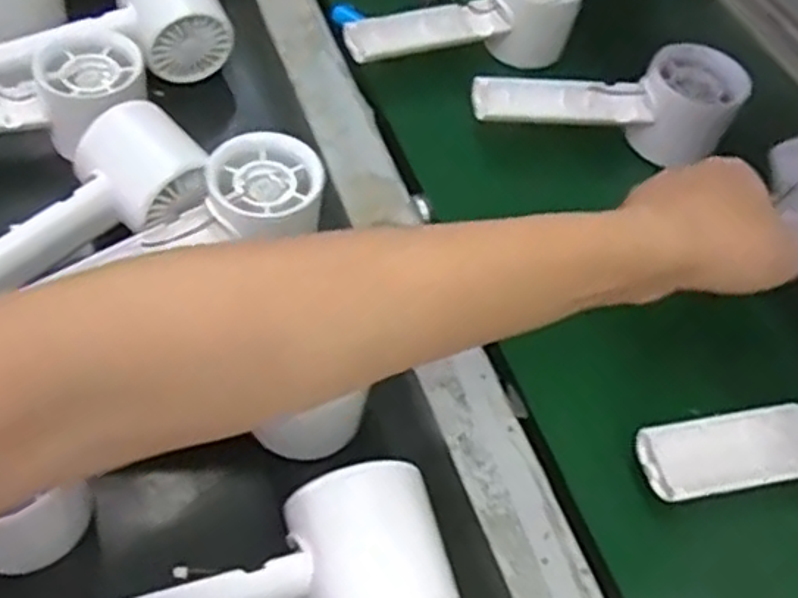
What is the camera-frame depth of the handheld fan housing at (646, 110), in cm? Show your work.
Opposite edges: (476, 119), (748, 73)
Actual span parallel to the image plane ≈ 16.9 cm
Apparent span = sqrt((748 - 476)^2 + (119 - 73)^2) = 276 px
Focal length ≈ 850 px
Distance = focal length * actual span / apparent span = 850 * 16.9 / 276 = 52.0 cm
